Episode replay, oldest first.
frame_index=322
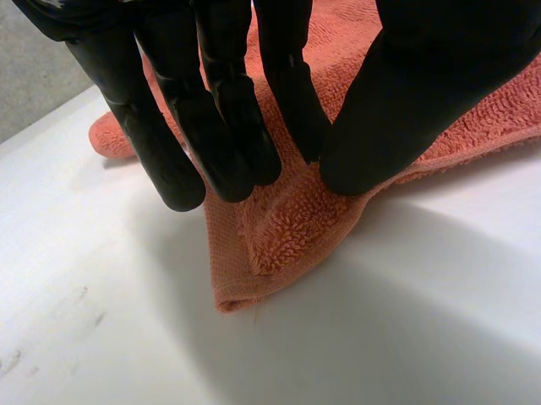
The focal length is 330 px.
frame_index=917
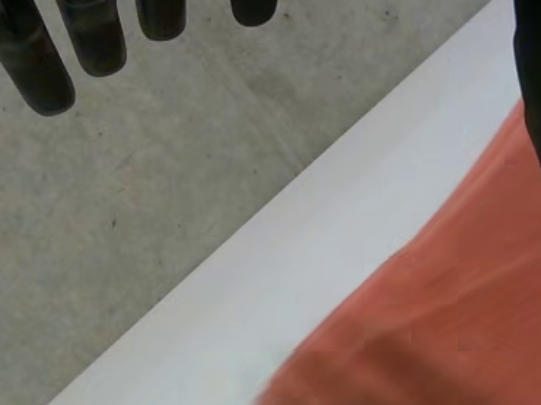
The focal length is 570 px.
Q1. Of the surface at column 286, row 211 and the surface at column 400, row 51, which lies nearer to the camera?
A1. The surface at column 286, row 211 is nearer.

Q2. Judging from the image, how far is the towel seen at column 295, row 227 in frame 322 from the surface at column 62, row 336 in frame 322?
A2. Somewhere around 4.1 inches.

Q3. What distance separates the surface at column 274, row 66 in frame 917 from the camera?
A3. About 26.9 inches from the camera.

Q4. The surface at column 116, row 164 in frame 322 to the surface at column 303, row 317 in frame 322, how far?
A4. Straight line: 7.8 inches.

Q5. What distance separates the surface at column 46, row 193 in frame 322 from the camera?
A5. Approximately 10.3 inches.

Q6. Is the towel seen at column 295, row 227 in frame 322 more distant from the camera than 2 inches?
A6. yes

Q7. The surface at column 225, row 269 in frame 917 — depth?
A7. Roughly 23.0 inches from the viewpoint.

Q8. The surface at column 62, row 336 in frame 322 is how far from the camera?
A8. The camera is 5.2 inches from the surface at column 62, row 336 in frame 322.

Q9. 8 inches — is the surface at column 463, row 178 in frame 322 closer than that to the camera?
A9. yes

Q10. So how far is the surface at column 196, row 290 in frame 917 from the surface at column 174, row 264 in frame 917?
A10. 2.9 inches

